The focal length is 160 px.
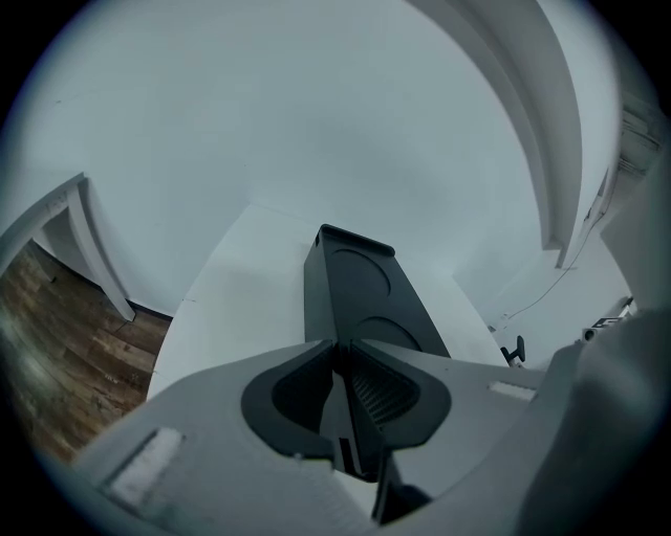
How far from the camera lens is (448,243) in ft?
1.47

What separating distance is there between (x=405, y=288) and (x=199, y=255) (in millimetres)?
482

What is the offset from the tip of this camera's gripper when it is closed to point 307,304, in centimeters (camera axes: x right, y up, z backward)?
(-4.0, 0.8, -6.9)

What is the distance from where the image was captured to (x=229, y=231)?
222 millimetres

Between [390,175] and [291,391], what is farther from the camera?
[390,175]

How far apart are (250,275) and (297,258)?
3.28 inches

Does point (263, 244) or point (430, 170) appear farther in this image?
point (430, 170)

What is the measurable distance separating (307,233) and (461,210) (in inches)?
17.05

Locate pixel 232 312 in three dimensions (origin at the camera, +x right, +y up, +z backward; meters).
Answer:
(-0.108, -0.050, -0.145)

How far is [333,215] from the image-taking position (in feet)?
1.16

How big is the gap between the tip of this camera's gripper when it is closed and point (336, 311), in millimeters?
27

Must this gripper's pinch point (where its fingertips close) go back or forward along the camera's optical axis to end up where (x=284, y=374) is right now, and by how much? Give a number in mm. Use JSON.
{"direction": "back", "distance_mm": 49}

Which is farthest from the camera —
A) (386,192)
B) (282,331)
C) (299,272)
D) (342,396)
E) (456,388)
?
(386,192)

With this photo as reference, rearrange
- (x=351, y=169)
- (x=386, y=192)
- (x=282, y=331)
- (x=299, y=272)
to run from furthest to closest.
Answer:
(x=386, y=192) → (x=351, y=169) → (x=299, y=272) → (x=282, y=331)

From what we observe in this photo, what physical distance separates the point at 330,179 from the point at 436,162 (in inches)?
9.65

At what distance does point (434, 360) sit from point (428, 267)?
1.713ft

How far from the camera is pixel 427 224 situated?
39.4 cm

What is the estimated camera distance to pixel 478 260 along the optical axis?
0.53 metres

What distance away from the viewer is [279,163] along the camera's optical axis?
0.26 m

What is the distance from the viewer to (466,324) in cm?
35.7

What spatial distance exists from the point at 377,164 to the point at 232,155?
0.945 feet

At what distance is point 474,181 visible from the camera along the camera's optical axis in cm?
31.3

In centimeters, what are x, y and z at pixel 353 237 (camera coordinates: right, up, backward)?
(2.5, 4.0, -21.8)

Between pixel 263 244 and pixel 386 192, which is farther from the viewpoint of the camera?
pixel 386 192

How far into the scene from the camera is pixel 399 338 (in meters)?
0.14

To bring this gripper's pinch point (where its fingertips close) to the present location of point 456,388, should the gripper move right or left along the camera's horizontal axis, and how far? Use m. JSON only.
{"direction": "right", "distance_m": 0.038}

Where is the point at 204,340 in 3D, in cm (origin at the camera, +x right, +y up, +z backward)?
(-12.0, -7.0, -11.3)
